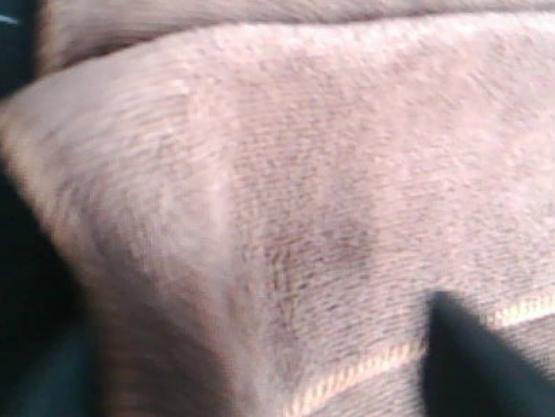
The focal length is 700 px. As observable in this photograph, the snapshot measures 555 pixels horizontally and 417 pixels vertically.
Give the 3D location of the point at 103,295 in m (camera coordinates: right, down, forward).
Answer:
(-0.028, 0.014, 0.114)

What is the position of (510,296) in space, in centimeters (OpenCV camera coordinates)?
(6.0, 2.2, 18.4)

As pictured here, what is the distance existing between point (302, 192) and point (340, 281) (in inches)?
0.84

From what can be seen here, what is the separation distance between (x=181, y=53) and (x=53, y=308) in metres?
0.048

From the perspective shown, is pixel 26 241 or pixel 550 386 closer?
pixel 550 386

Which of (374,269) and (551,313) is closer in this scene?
(374,269)

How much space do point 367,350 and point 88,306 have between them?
7.0cm

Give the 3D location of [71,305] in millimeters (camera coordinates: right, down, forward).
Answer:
(-35, 16, 120)

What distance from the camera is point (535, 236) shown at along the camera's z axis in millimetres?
185

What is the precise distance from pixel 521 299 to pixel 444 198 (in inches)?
1.70

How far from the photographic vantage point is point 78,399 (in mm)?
95

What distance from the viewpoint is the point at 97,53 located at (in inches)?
4.58

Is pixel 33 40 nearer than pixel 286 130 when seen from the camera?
Yes

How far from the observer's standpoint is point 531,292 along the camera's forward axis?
0.189 meters

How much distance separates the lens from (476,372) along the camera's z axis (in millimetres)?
93

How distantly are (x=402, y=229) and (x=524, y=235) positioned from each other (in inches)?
1.64

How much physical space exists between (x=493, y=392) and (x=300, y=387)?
0.063 m

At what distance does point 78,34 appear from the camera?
0.114 meters

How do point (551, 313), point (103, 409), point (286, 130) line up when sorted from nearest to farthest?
point (103, 409)
point (286, 130)
point (551, 313)

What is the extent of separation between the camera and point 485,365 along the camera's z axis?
0.093 m

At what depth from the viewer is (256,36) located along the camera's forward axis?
12.8 centimetres

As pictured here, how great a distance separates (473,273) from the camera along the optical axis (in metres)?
0.176

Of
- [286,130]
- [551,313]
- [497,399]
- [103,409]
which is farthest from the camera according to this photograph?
[551,313]
